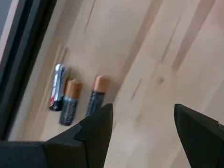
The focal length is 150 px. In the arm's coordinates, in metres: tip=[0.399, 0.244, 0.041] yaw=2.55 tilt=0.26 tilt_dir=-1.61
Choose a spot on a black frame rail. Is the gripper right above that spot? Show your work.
Black frame rail: at (9, 70)
Going straight down, the gripper lands at: (148, 98)
Gap right in the picture ≈ -0.139 m
Gap up in the picture ≈ 0.029 m
Picture right, in the arm's axes = (cos(yaw), sin(yaw)) = (cos(2.55), sin(2.55)) = (-0.830, 0.558)
Picture up, in the arm's axes = (-sin(yaw), cos(yaw)) = (-0.558, -0.830)
Move = gap right × picture right + gap up × picture up = -0.139 × (-0.830, 0.558) + 0.029 × (-0.558, -0.830) = (0.099, -0.102) m
New position = tip + move = (0.399, 0.244) + (0.099, -0.102) = (0.498, 0.142) m
Length of the move = √(0.099² + (-0.102)²) = 0.142 m
Lined up (within 0.02 m)? 0.142 ≥ 0.02, so no
